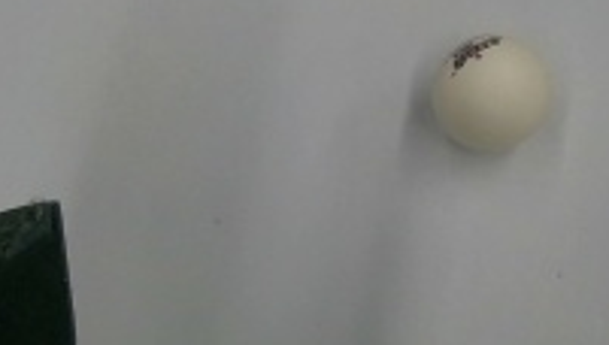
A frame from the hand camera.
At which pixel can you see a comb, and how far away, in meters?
The camera can't see the comb from here.
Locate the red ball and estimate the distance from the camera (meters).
This image doesn't seem to have a red ball in it.
Point to a ball.
489,95
In the actual world, the point at 246,125 is how far from the point at 543,192 in meters? Tell me briefly.
Approximately 0.116 metres.
Compute the depth of the point at 231,216 in camera coordinates. I need it in meters. Tell me briefly.
Looks like 0.256 metres.
